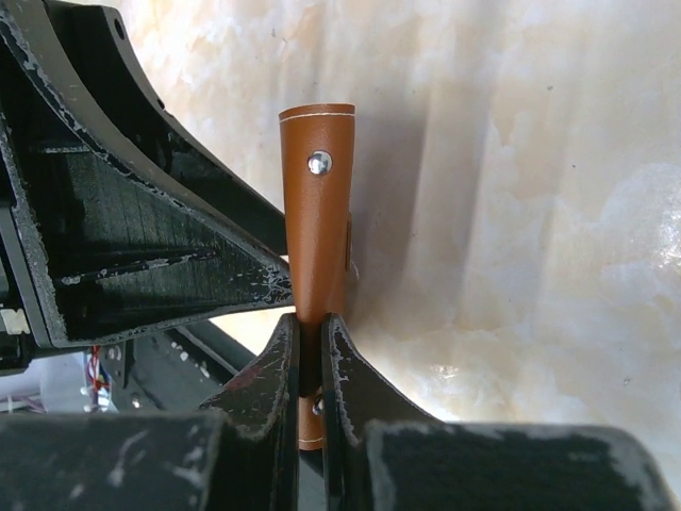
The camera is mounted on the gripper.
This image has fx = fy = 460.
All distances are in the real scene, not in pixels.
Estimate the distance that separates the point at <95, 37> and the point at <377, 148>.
11 cm
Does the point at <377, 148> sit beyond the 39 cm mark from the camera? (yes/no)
no
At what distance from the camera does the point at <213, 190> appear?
18 cm
